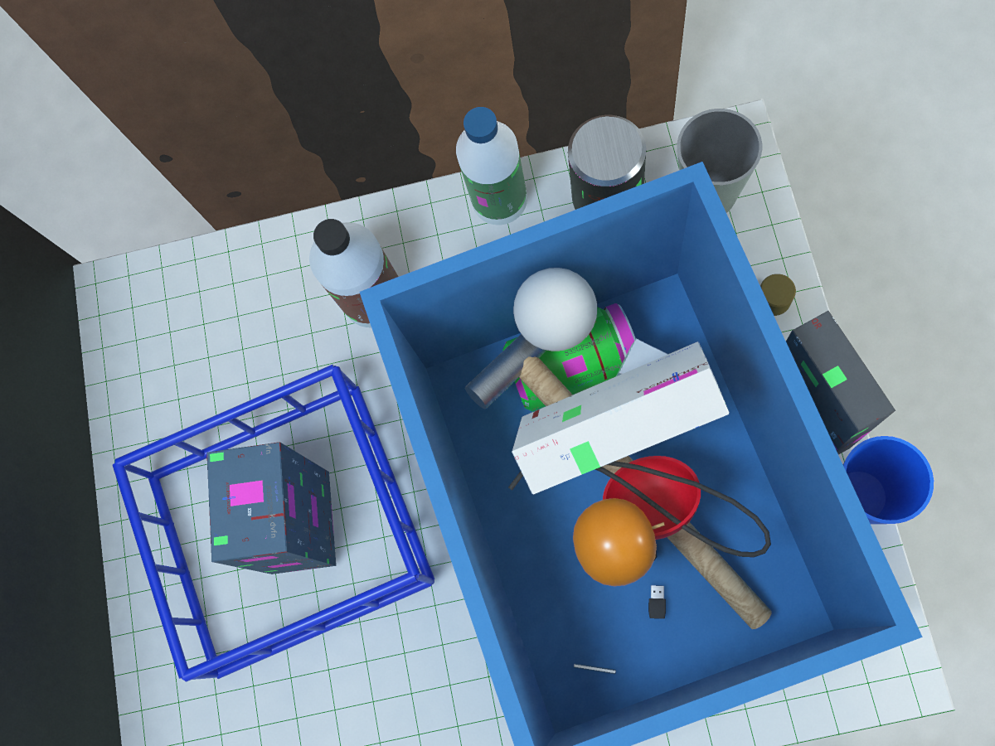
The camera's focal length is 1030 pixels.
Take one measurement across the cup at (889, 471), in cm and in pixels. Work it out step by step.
Physical size: about 7.4 cm
Opposite edges: (873, 438), (911, 518)
Size in pixels = sqrt((911 - 873)^2 + (518 - 438)^2) = 89 px
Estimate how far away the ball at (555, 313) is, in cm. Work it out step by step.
Physical size: about 7.0 cm
Opposite edges: (555, 268), (555, 351)
Size in pixels = 351 - 268 = 83 px
Depth = focal length * physical size / size in pixels = 1030 * 7.0 / 83 = 86.9 cm
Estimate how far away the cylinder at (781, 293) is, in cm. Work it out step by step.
Physical size: about 3.7 cm
Opposite edges: (772, 274), (788, 309)
Size in pixels = sqrt((788 - 772)^2 + (309 - 274)^2) = 38 px
Depth = focal length * physical size / size in pixels = 1030 * 3.7 / 38 = 100.3 cm
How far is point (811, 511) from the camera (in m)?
0.86
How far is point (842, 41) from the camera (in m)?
1.81
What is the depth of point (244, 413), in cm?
97.5
